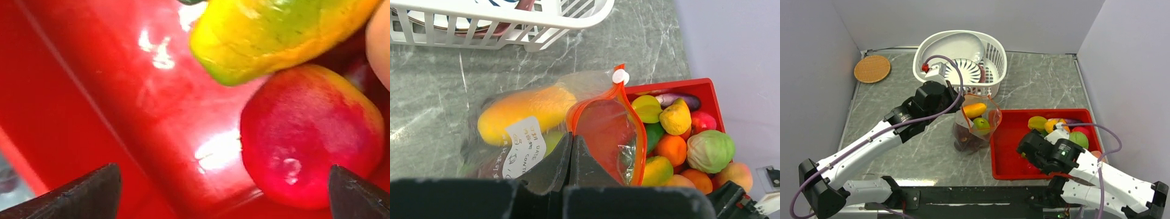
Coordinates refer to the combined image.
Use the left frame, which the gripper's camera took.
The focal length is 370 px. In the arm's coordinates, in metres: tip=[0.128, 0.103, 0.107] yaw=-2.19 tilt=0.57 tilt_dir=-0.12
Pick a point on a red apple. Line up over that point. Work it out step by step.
Red apple: at (310, 135)
Spot straight below the gripper: (250, 136)
Offset right in the image: about 0.031 m
Offset up in the image: about 0.007 m
Image right, in the arm's axes = (cos(yaw), sin(yaw)) = (cos(-2.19), sin(-2.19)) = (-0.580, -0.814)
Image up, in the arm's axes = (-sin(yaw), cos(yaw)) = (0.814, -0.580)
Move = offset right * image right + offset up * image up = 0.031 * (-0.580, -0.814) + 0.007 * (0.814, -0.580) = (-0.012, -0.029) m
Target = tip + move = (0.128, 0.103) + (-0.012, -0.029) = (0.116, 0.074) m
Distance to move = sqrt((-0.012)^2 + (-0.029)^2) = 0.031 m
Already lined up (within 0.02 m)? 0.031 >= 0.02, so no
